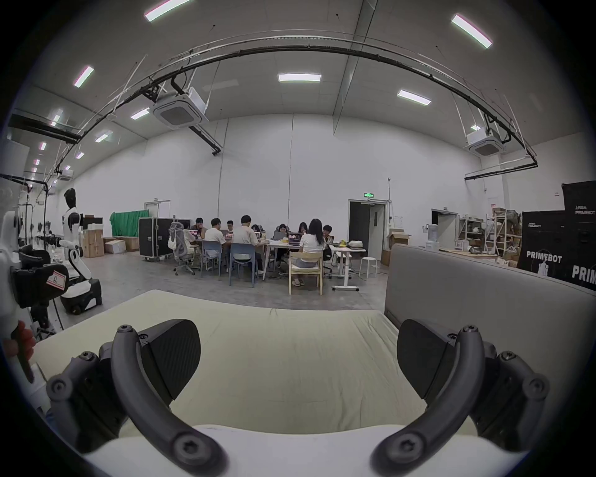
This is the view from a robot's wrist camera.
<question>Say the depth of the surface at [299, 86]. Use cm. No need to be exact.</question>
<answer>401cm</answer>
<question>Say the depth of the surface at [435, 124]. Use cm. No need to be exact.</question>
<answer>450cm</answer>
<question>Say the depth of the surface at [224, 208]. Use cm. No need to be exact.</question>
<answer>581cm</answer>
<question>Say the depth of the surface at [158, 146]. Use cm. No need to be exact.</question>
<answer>557cm</answer>
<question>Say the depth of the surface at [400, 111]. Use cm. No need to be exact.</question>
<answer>441cm</answer>
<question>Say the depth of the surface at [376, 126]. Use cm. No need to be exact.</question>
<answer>549cm</answer>
